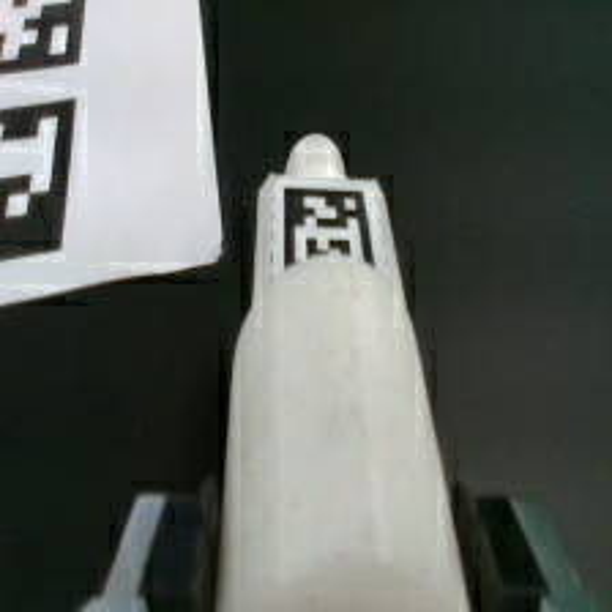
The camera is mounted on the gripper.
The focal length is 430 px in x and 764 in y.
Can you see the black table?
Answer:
Yep
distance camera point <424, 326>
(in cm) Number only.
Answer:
13.3
